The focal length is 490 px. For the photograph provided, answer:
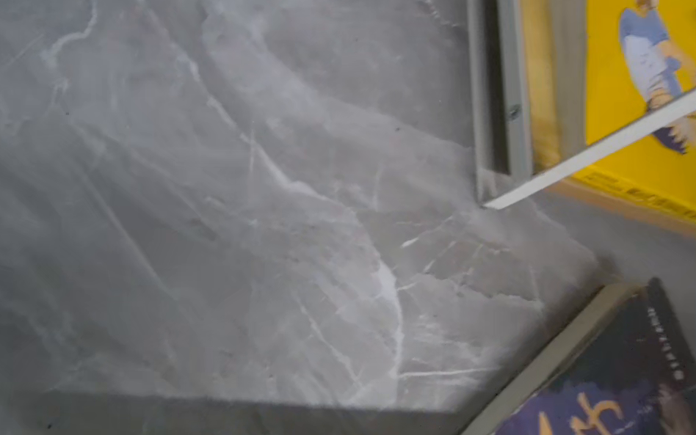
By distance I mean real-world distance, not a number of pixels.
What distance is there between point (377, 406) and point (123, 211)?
0.138 metres

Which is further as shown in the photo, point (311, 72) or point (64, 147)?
point (311, 72)

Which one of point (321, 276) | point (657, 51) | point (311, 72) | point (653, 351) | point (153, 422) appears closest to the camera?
point (153, 422)

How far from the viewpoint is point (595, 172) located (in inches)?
10.87

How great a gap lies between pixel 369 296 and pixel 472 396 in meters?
0.072

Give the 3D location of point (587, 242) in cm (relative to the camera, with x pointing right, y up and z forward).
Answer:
(14.5, -1.8, 33.6)

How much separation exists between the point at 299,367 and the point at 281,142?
10.1cm

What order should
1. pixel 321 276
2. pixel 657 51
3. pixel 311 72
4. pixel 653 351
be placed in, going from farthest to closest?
pixel 657 51
pixel 653 351
pixel 311 72
pixel 321 276

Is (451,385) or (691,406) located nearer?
(451,385)

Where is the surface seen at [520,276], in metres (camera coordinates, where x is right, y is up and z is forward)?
(0.094, -0.034, 0.297)

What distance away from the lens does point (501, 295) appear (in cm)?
28.4

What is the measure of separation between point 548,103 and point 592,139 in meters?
0.030

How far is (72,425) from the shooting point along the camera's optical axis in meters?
0.158

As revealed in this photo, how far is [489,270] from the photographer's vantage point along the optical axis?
0.285 m

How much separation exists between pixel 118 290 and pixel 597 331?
23.8 centimetres

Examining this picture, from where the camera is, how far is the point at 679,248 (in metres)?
0.383

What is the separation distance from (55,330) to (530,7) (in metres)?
0.290

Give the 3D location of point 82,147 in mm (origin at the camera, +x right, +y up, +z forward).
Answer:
(-110, 27, 194)

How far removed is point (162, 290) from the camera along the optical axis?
19.1 cm

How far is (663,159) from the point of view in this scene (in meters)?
0.304

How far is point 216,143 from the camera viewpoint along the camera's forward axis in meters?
0.226

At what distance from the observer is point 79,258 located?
0.585ft

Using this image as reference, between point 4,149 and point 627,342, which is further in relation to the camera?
point 627,342
